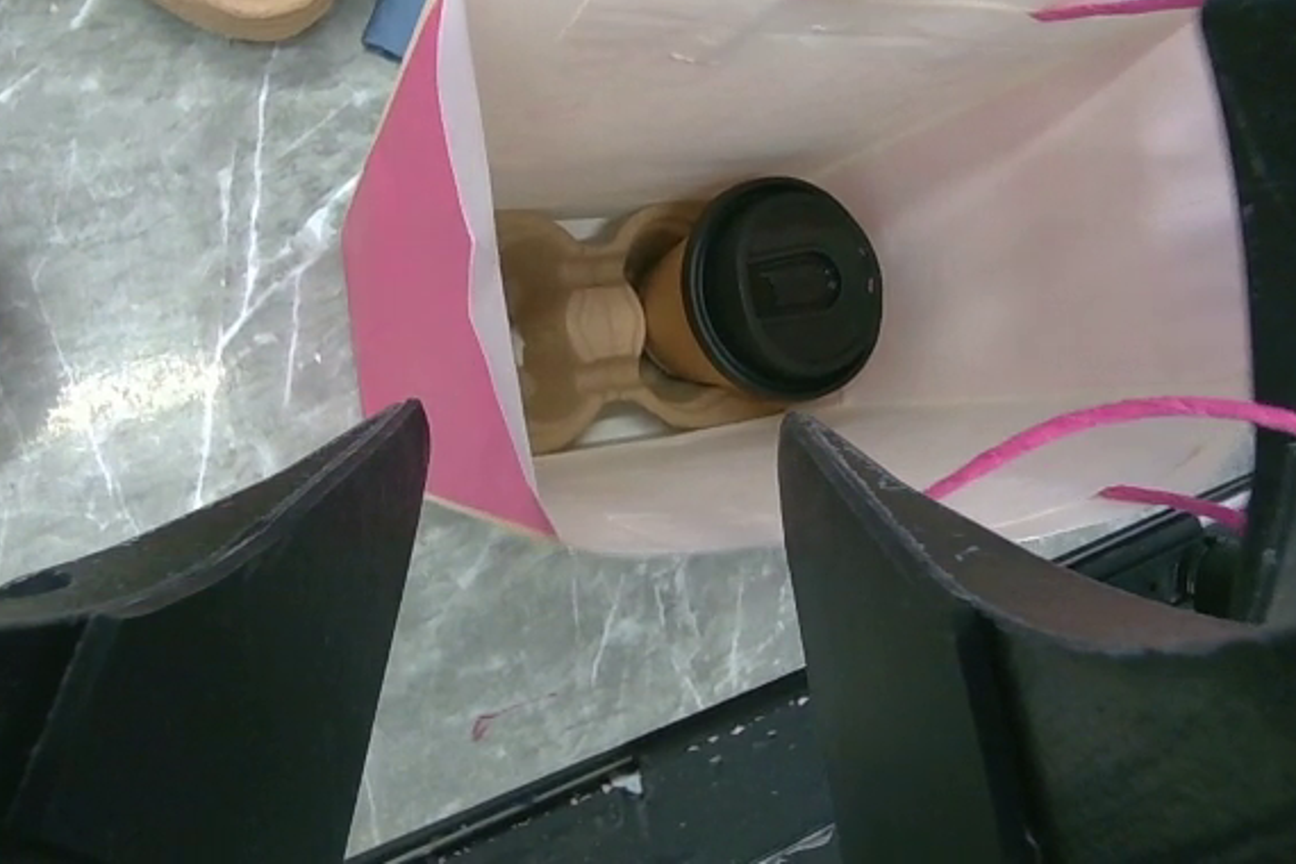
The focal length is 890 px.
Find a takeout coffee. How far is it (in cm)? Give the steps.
Position in the image: (762, 305)
Endpoints: (660, 260), (881, 313)
Size in the image = sqrt((881 - 660)^2 + (313 - 260)^2) = 227 px
Actual size: about 9.2 cm
Depth = focal length * actual size / size in the image = 890 * 9.2 / 227 = 36.1 cm
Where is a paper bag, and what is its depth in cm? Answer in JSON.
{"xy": [1031, 169], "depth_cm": 29.8}
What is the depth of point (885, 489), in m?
0.107
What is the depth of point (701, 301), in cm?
34.4
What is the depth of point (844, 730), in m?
0.105
